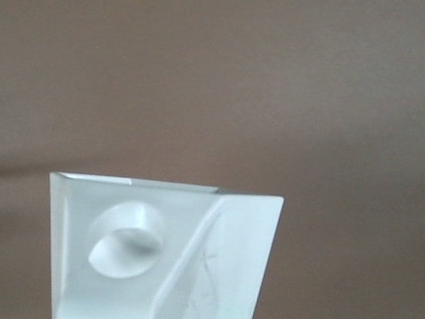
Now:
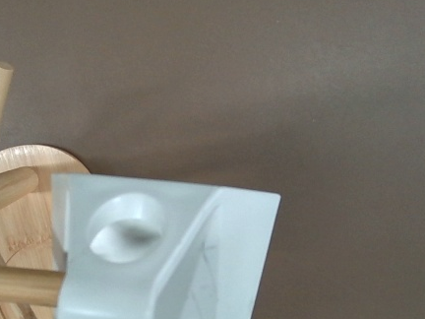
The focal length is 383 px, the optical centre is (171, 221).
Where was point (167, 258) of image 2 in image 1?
moved
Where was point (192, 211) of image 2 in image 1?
moved
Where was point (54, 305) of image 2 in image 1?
moved
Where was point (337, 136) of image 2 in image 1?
[156, 142]
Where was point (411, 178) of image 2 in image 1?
[226, 180]
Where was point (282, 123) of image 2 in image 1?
[107, 130]
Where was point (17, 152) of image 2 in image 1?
out of view
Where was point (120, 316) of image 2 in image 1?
moved
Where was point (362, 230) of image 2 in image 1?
hidden
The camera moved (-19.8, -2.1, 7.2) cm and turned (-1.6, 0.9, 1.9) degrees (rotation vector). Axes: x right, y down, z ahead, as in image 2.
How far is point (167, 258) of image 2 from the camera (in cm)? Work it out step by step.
Match in image 1: it moved, so can't triangulate
Depth by eye: about 10.7 cm
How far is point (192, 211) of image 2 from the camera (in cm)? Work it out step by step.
Match in image 1: it moved, so can't triangulate
Depth by eye: about 11.8 cm
